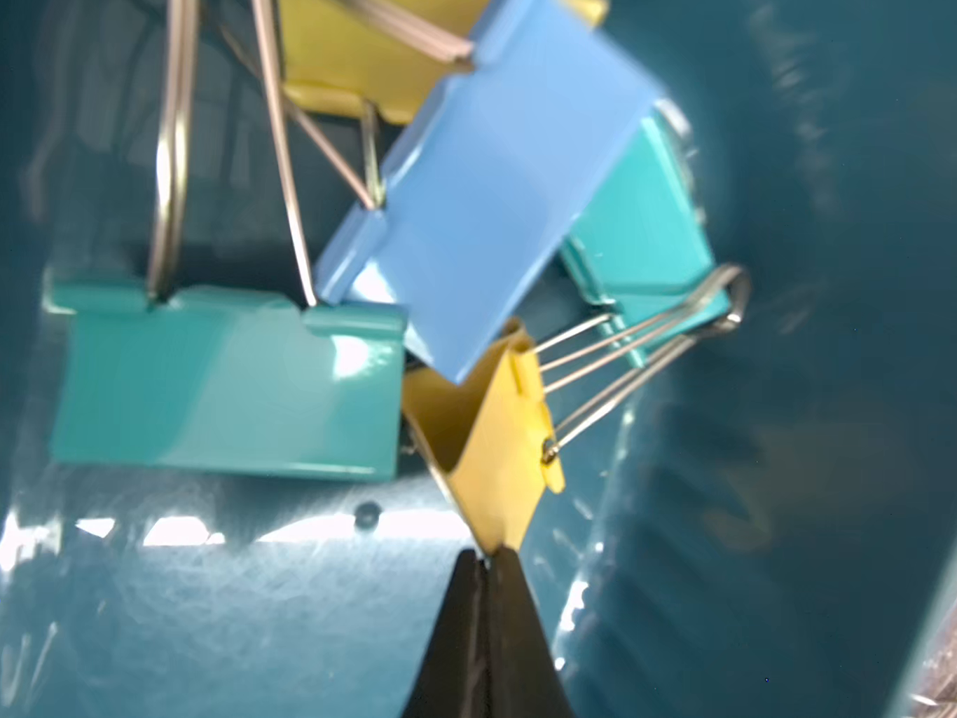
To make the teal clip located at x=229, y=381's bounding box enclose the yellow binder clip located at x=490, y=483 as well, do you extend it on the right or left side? right
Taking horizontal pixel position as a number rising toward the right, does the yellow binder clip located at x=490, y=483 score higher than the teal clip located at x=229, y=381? yes
